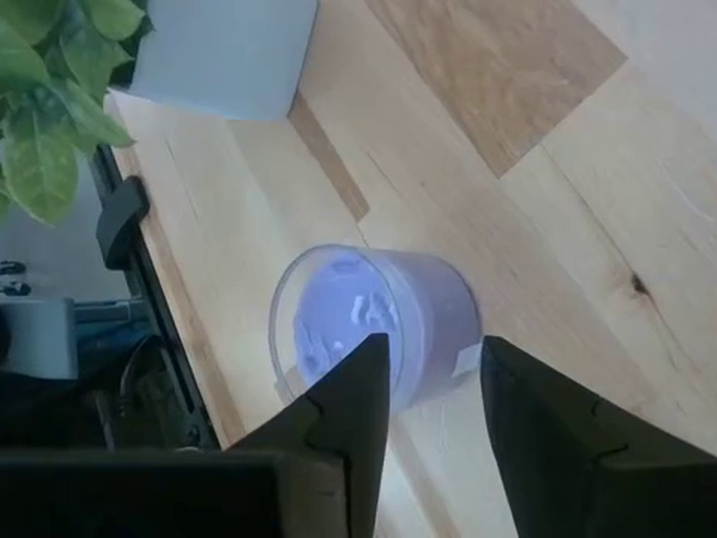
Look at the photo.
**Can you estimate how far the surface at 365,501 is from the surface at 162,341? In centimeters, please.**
22.9 cm

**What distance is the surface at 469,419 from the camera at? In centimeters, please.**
15.3 cm

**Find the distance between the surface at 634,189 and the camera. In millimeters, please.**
121 mm

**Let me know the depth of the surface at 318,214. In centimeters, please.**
19.7 cm

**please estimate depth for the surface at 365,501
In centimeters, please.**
7.4 cm

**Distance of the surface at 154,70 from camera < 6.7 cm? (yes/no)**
no

